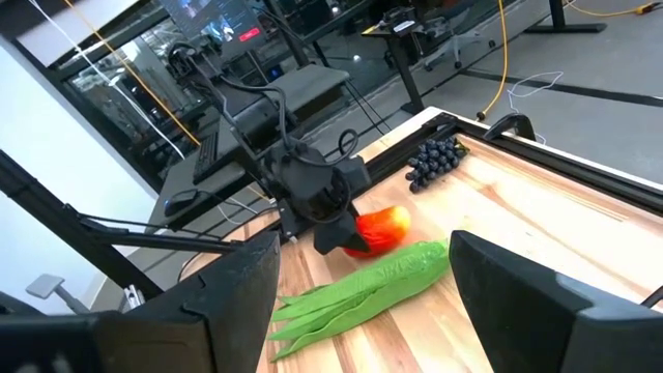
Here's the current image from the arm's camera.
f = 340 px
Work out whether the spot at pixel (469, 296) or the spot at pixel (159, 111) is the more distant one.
The spot at pixel (159, 111), I'd say.
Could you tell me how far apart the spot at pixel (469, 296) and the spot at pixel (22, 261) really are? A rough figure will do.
It comes to 2.9 m.
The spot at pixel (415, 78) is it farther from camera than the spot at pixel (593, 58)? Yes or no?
Yes.
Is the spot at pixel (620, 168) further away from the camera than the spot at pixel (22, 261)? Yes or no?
No.
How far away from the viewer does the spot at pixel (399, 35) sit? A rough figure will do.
I'd say 2.4 m.
